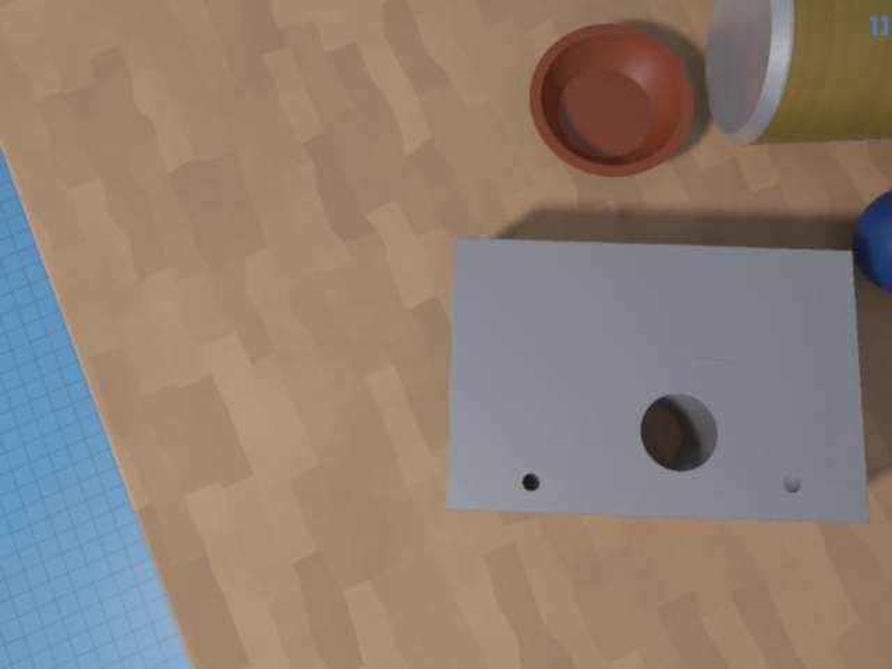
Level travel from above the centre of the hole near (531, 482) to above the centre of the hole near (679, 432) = 2 in
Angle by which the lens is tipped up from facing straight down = 10°
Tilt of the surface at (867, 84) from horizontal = 51°
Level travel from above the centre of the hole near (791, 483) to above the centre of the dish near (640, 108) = 6 in
